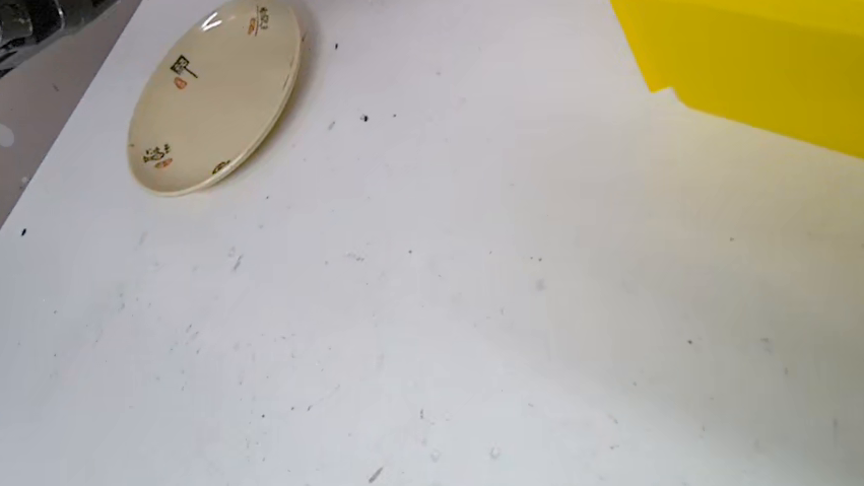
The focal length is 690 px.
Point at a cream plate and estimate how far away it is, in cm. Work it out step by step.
Location: (210, 106)
Edge pixels: (151, 189), (283, 0)
Span in the image = sqrt((283 - 151)**2 + (189 - 0)**2) = 231 px
Physical span ~ 15.0 cm
Distance from the camera = focal length * physical span / span in the image = 690 * 15.0 / 231 = 44.8 cm
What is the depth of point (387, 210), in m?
0.361
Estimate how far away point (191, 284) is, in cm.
41.4
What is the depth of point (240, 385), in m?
0.361
